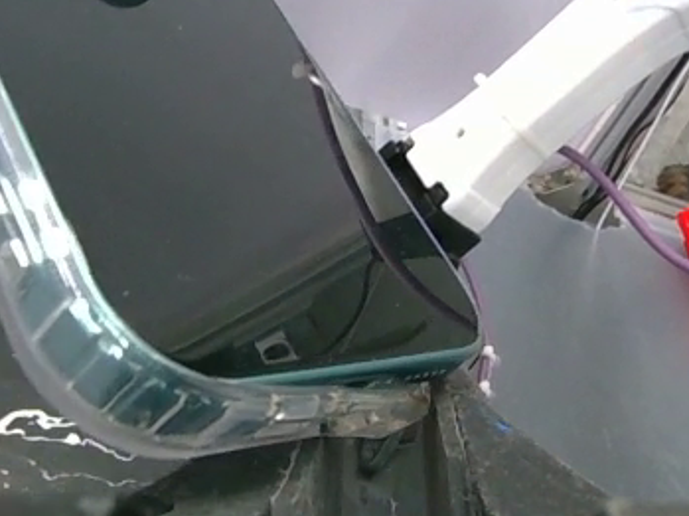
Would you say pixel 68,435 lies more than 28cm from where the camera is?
Yes
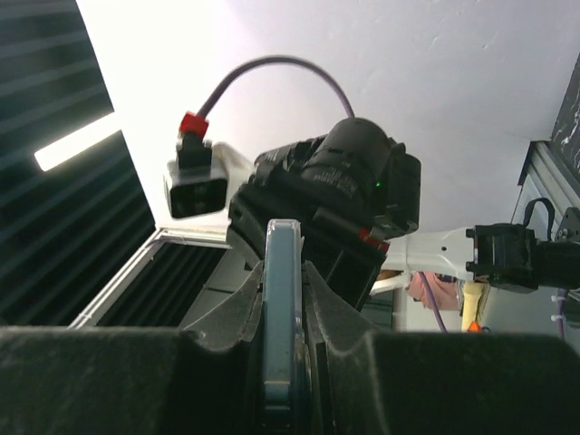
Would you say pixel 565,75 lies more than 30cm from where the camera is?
Yes
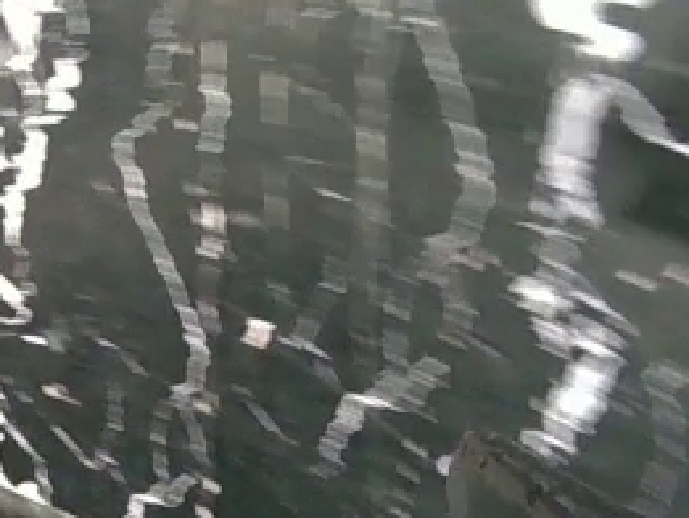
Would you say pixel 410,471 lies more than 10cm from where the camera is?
Yes
